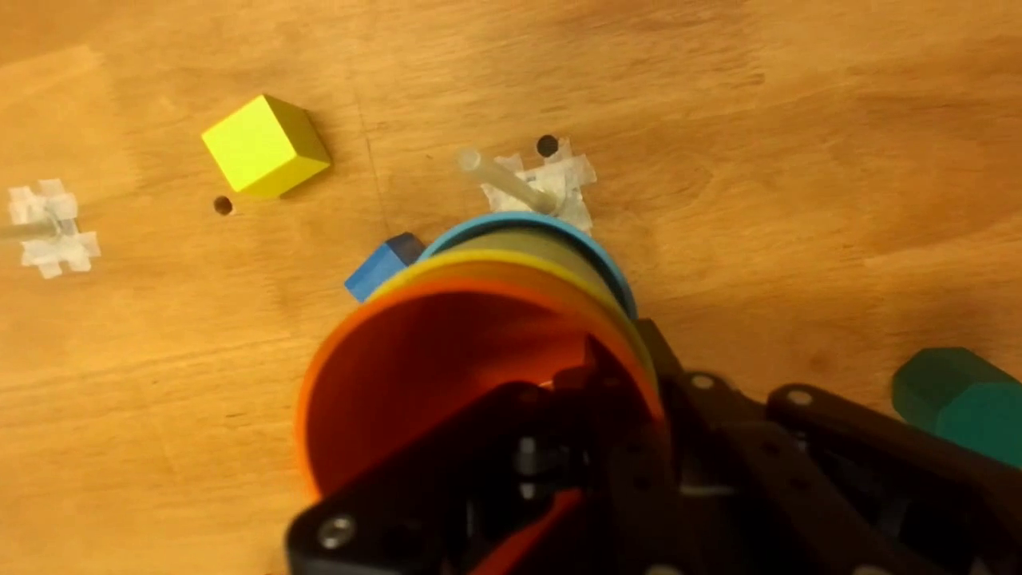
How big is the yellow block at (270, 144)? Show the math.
True size ≈ 4.4 cm
Edge pixels: (223, 173), (311, 121)
Size in the image = √((311 − 223)² + (173 − 121)²) = 102 px
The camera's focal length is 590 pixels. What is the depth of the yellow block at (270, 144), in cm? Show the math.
Depth = focal length × true size ÷ size in the image = 590 × 4.4 ÷ 102 = 25.5 cm
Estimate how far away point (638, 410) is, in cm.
11.8
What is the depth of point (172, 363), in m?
0.31
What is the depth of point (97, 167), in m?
0.29
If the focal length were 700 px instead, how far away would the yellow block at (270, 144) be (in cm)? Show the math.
Depth = focal length × true size ÷ size in the image = 700 × 4.4 ÷ 102 = 30.2 cm
